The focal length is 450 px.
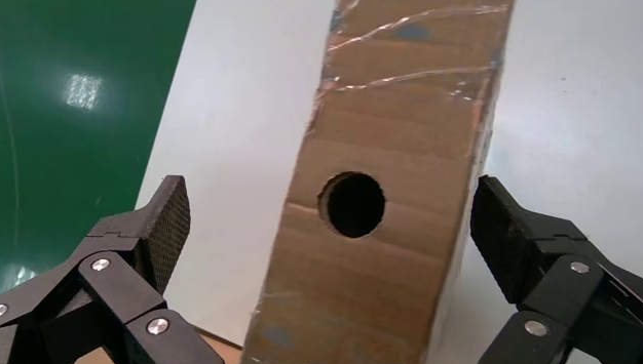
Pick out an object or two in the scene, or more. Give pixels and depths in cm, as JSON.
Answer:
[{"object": "box", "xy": [413, 72], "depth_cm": 13.7}]

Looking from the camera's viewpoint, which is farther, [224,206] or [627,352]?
[224,206]

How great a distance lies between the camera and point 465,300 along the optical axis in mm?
310

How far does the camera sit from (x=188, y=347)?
0.265ft

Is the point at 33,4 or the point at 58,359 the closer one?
the point at 58,359

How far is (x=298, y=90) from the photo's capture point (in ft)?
1.225

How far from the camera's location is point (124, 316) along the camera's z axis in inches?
3.47

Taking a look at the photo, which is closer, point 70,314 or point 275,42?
point 70,314

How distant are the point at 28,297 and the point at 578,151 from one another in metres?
0.313

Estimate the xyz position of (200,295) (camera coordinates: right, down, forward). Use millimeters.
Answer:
(-103, 97, 378)

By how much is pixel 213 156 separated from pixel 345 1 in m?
0.270

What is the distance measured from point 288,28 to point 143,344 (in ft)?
1.124

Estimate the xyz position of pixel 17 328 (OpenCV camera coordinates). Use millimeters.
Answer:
(-60, 29, 86)

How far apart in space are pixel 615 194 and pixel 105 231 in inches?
11.85

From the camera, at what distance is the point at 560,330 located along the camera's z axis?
0.086 meters

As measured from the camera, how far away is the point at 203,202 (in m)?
0.390

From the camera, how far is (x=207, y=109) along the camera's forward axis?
1.308ft

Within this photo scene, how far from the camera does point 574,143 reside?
0.300 meters
